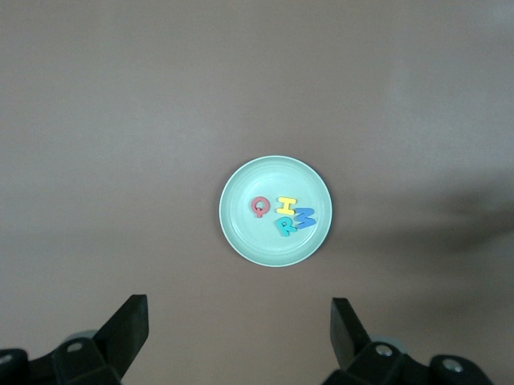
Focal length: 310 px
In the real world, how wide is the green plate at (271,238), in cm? Approximately 19.8 centimetres.
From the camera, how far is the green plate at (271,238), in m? Its depth is about 0.576 metres.
